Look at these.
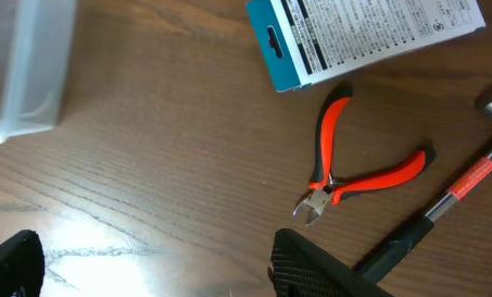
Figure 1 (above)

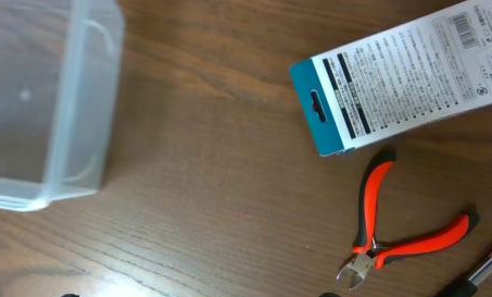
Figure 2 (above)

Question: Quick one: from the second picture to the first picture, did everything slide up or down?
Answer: up

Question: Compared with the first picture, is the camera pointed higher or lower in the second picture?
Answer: higher

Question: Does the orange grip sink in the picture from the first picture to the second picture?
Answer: yes

